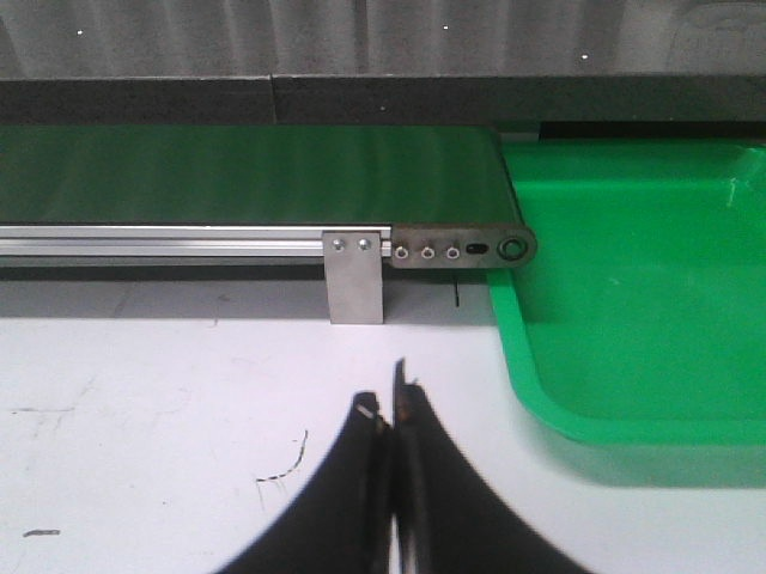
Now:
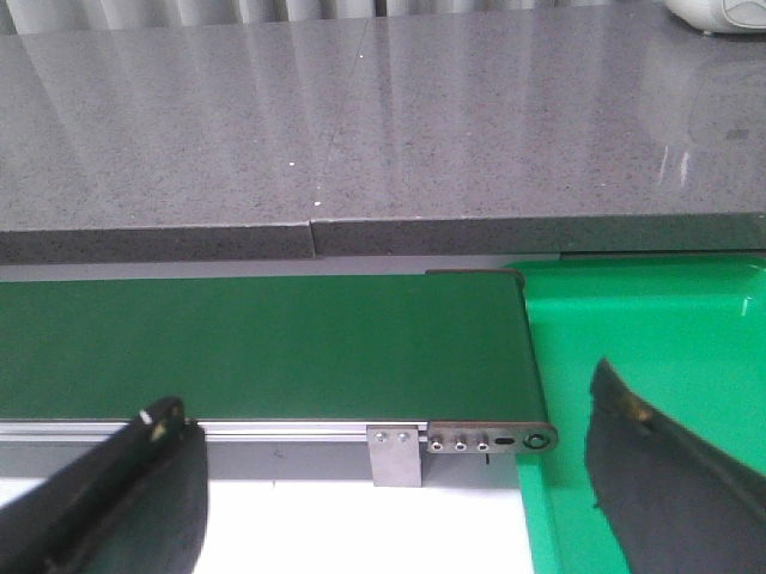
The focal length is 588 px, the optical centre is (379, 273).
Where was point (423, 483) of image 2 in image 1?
[385, 320]
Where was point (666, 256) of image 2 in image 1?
[650, 133]
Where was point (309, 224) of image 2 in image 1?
[270, 79]
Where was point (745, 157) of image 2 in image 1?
[729, 44]
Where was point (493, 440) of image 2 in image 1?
[464, 248]
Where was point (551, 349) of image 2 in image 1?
[529, 220]
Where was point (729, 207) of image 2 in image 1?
[716, 70]
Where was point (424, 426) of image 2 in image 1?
[387, 232]
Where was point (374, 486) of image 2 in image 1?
[329, 324]
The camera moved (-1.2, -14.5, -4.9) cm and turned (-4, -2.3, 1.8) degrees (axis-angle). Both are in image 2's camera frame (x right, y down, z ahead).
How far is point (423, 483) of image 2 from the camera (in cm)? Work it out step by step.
In image 1: (385, 320)
Lens distortion: small
Corrected for the turn = (385, 320) rotated by (4, 2.3, -1.8) degrees = (409, 278)
Parallax in y = 278 - 483 = -205 px
Pixels from centre = 278 - 273 = 5 px
Depth = (focal length × move down - pixels from centre × move ahead) / parallax = (588 × (-14.5) - 5 × (-4.9)) / (-205) = (-8526 - (-24.5)) / (-205) = -8501.5 / (-205) = 41.5 cm
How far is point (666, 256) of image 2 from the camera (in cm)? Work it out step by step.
In image 1: (650, 133)
Lens distortion: small
Corrected for the turn = (650, 133) rotated by (4, 2.3, -1.8) degrees = (680, 76)
Parallax in y = 76 - 256 = -180 px
Pixels from centre = 76 - 273 = -197 px
Depth = (focal length × move down - pixels from centre × move ahead) / parallax = (588 × (-14.5) - (-197) × (-4.9)) / (-180) = (-8526 - 965.3) / (-180) = -9491.3 / (-180) = 52.7 cm
